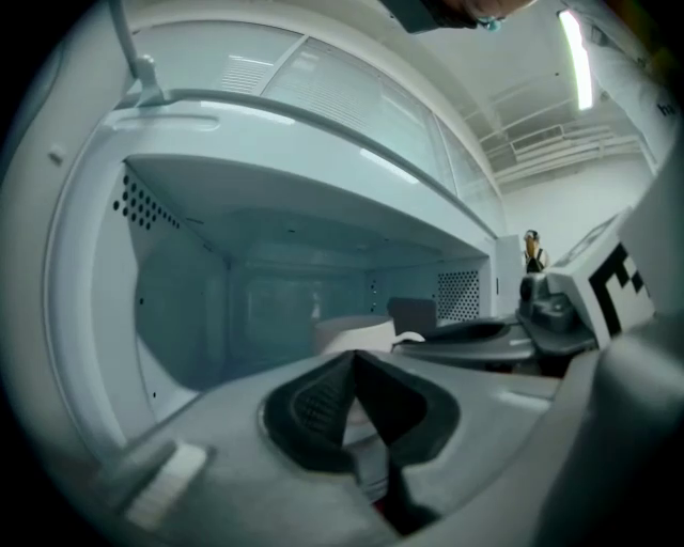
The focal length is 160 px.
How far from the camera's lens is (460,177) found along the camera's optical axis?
1.112 metres

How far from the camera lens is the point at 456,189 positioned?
3.382ft

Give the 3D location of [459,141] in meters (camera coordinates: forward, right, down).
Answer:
(1.305, 1.315, -1.522)

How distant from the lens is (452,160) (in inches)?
42.66

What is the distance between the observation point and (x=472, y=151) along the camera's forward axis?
159.9 centimetres

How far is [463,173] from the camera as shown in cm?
118.2

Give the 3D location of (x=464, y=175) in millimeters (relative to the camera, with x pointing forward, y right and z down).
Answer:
(1185, 1139, -932)

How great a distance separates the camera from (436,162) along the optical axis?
923 millimetres

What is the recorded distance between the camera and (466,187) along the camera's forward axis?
116.5cm

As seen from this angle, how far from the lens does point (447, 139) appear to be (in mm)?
1118

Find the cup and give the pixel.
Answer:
[350, 333]
